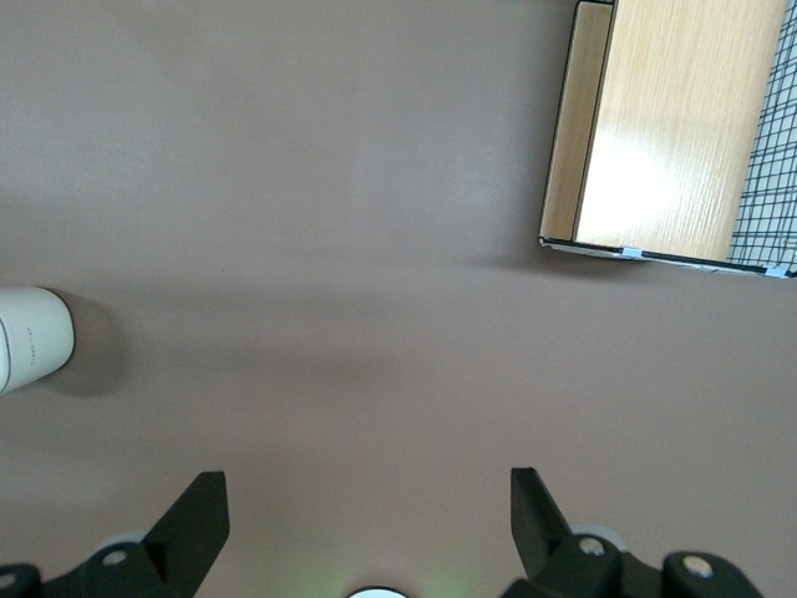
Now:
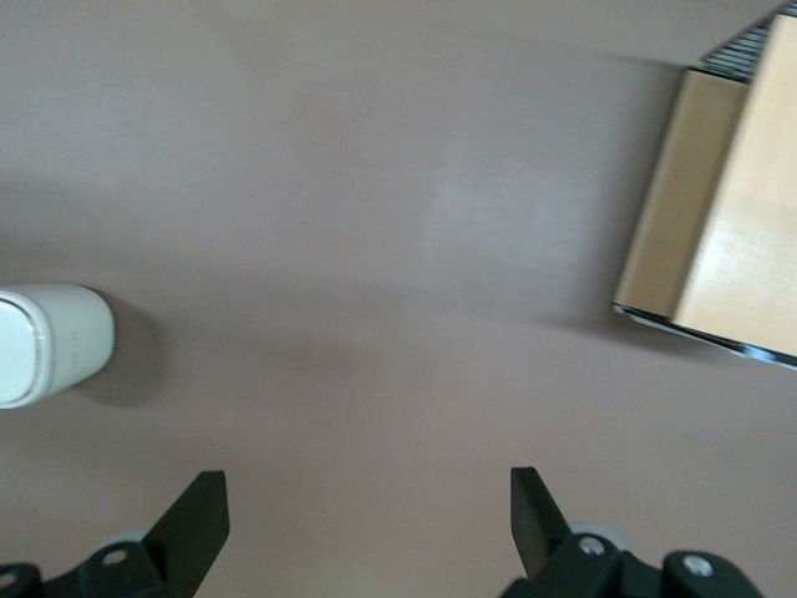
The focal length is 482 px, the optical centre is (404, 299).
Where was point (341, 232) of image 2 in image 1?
[272, 203]
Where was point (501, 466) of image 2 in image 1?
[455, 407]
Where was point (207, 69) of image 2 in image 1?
[121, 63]
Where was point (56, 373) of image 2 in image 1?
[15, 368]
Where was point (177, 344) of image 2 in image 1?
[134, 331]
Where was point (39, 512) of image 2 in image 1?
[30, 507]
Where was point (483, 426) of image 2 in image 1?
[433, 371]
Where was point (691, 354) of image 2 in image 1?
[620, 277]
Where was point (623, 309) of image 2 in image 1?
[545, 241]
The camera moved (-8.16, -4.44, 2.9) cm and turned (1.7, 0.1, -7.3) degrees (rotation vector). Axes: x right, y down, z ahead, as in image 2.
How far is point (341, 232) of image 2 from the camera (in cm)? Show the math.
In image 1: (272, 203)
Lens distortion: small
With the camera's turn undone = (272, 203) rotated by (-1.7, -0.1, 7.3) degrees = (284, 202)
Disparity in x = 284 − 341 = -57 px
Pixels from centre = 284 − 404 = -120 px
Depth = (focal length × move right − pixels from centre × move ahead) / disparity = (482 × (-8.16) − (-120) × 2.9) / (-57) = (-3933.12 − (-348)) / (-57) = -3585.12 / (-57) = 62.9 cm
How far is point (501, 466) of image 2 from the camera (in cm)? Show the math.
In image 1: (455, 407)
Lens distortion: small
With the camera's turn undone = (455, 407) rotated by (-1.7, -0.1, 7.3) degrees = (439, 428)
Disparity in x = 439 − 501 = -62 px
Pixels from centre = 439 − 404 = 35 px
Depth = (focal length × move right − pixels from centre × move ahead) / disparity = (482 × (-8.16) − 35 × 2.9) / (-62) = (-3933.12 − 101.5) / (-62) = -4034.62 / (-62) = 65.1 cm
